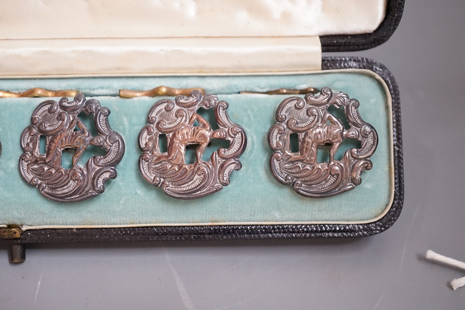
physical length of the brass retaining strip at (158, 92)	21 mm
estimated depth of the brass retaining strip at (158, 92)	132 mm
